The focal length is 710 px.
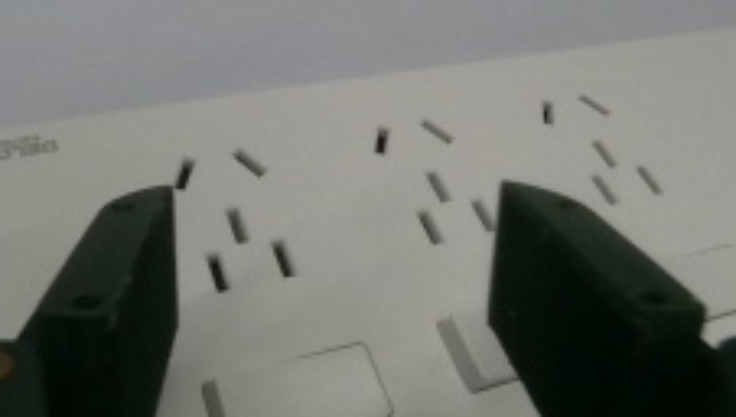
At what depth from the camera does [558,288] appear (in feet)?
0.286

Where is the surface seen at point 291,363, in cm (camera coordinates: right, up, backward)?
(-1.3, -2.6, -11.8)

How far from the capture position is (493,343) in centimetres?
13.0

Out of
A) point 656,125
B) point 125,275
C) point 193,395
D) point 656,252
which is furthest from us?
point 656,125

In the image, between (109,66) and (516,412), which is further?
(109,66)

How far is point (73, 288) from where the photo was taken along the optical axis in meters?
0.070

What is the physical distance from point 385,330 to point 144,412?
57mm

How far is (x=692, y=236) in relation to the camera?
161 mm

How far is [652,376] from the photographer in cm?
7.5

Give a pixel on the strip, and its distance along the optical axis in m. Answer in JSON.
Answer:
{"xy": [421, 249], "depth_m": 0.140}

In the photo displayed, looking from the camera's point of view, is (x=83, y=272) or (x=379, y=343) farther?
(x=379, y=343)

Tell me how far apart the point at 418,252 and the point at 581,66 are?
0.257ft

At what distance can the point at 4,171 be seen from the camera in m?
0.126

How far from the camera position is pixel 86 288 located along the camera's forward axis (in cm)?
7.0

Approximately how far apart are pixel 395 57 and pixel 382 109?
55 millimetres

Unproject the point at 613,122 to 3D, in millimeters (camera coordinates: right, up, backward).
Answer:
(57, 21, -177)

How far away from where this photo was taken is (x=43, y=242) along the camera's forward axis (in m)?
0.120
